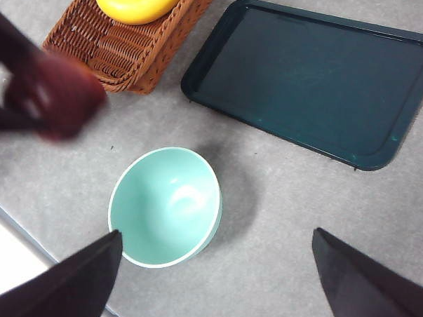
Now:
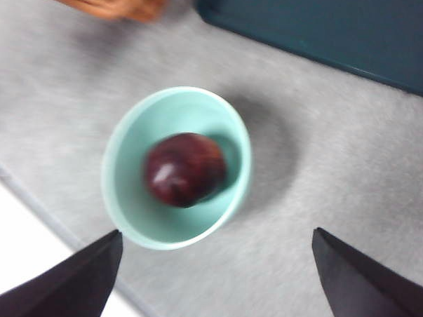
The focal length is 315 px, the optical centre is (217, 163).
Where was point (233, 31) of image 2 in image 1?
[211, 108]
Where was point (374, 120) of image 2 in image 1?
[309, 176]
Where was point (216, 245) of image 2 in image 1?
[192, 272]
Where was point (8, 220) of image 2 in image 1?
[6, 254]
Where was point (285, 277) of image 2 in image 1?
[246, 295]
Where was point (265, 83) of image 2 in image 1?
[233, 146]
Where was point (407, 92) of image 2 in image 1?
[332, 159]
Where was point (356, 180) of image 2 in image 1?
[297, 219]
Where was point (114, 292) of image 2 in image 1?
[103, 315]
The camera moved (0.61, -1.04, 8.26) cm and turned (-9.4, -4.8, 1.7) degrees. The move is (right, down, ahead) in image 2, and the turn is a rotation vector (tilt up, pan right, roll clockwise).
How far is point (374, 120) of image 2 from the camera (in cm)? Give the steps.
Same point in image 1: (309, 176)
Lens distortion: small
Without the rotation = (309, 176) rotated by (9.4, 4.8, -1.7) degrees = (339, 120)
Shift in x = 339 - 374 = -35 px
Pixels from centre = 339 - 217 = 122 px
Depth = (focal length * move right - pixels from centre * move ahead) / shift = (315 * 0.61 - 122 * 8.26) / (-35) = (192.15 - 1007.72) / (-35) = -815.57 / (-35) = 23.3 cm
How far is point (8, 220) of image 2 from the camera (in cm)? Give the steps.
Same point in image 1: (6, 254)
Lens distortion: small
Without the rotation = (6, 254) rotated by (9.4, 4.8, -1.7) degrees = (50, 202)
Shift in x = 50 - 8 = 42 px
Pixels from centre = 50 - 217 = -167 px
Depth = (focal length * move right - pixels from centre * move ahead) / shift = (315 * 0.61 - (-167) * 8.26) / 42 = (192.15 - (-1379.42)) / 42 = 1571.57 / 42 = 37.4 cm
